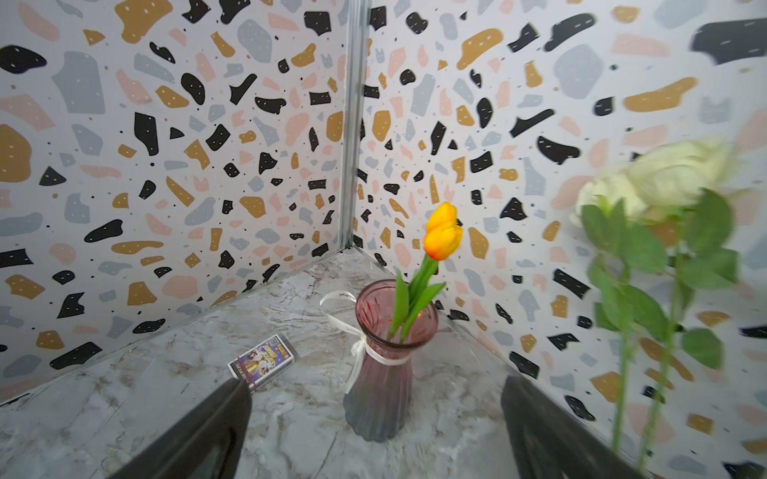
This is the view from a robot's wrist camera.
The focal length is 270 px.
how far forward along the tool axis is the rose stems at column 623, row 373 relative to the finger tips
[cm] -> 18.7 centimeters
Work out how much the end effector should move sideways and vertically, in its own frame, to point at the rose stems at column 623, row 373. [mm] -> Right by 328 millimeters, then down by 225 millimeters
